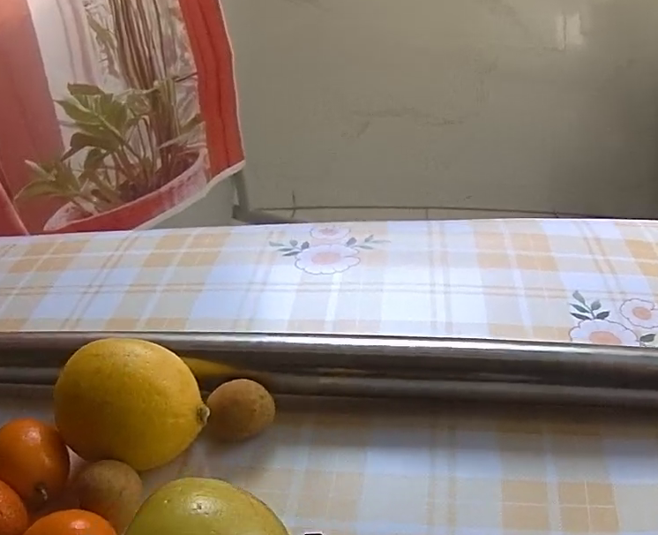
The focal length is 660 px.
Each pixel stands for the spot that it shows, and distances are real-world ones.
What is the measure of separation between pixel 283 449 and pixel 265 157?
3.884 feet

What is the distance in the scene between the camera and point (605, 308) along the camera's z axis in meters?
0.343

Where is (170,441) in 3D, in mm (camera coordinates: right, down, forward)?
(-62, 68, 247)

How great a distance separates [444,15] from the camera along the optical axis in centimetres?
124.1

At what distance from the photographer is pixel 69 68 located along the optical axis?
2.981 ft

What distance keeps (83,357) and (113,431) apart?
0.034m

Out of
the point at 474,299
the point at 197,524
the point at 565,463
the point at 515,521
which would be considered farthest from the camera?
the point at 474,299

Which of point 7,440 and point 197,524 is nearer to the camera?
point 197,524

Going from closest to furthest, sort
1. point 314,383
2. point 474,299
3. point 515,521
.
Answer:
point 515,521, point 314,383, point 474,299

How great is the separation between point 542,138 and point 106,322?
1.196 m

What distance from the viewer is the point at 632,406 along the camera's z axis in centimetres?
26.8

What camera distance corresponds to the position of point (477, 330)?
1.090ft

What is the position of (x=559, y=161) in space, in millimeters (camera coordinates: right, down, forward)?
(506, -245, 1371)

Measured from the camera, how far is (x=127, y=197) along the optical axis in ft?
3.458

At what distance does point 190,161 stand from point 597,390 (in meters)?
0.985

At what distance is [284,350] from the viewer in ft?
0.937

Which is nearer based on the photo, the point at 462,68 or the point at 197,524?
the point at 197,524

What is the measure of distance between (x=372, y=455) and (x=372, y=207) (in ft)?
4.020

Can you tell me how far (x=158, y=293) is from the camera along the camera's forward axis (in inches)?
15.10

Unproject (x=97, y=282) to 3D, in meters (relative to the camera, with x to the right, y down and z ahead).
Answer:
(-0.146, 0.007, 0.401)

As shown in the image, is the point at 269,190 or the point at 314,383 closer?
the point at 314,383

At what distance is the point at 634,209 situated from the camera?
4.577 feet

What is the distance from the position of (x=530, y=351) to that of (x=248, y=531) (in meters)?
0.189
